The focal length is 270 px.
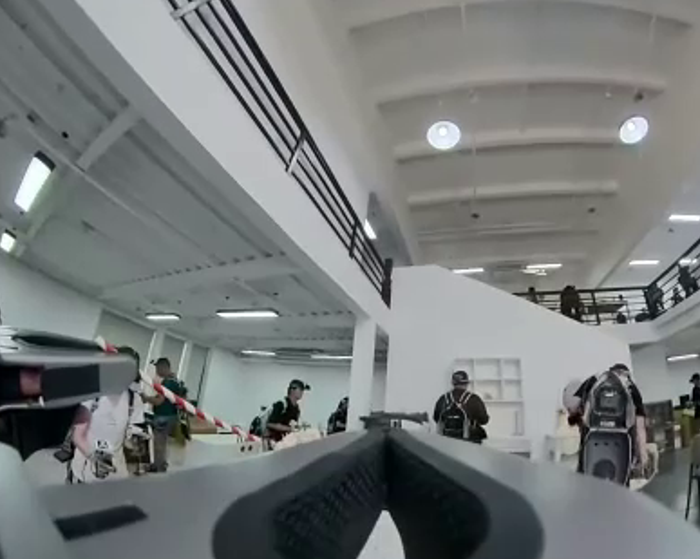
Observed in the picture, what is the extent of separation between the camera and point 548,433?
3.15 meters

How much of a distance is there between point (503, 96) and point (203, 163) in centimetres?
577.1

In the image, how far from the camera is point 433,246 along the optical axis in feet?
30.41

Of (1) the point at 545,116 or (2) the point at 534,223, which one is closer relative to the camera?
(1) the point at 545,116

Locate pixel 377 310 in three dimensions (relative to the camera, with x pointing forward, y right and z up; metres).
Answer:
(4.413, 0.439, -0.503)

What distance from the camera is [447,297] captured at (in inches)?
188.39

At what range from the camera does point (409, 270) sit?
5.39 metres

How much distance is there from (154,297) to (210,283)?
8.925ft

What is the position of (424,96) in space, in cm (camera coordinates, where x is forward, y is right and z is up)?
(493.0, 142.4, 378.0)

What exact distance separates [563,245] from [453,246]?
395.3cm

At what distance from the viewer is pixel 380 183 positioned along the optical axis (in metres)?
5.32

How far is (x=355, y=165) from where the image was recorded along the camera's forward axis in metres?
4.82

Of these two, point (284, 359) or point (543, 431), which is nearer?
point (543, 431)

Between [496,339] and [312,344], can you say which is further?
[312,344]

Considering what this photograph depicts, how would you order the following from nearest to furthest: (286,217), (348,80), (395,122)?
(286,217), (348,80), (395,122)

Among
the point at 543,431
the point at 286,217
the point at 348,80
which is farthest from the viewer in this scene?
the point at 348,80

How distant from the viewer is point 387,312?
16.558 feet

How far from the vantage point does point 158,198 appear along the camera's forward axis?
2430mm

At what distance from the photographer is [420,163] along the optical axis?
649.1 centimetres

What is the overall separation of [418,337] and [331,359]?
3.14m

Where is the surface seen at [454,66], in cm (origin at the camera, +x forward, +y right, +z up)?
(415.2, 182.2, 401.6)

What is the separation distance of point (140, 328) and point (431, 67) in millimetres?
9098

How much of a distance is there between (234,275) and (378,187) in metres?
3.37
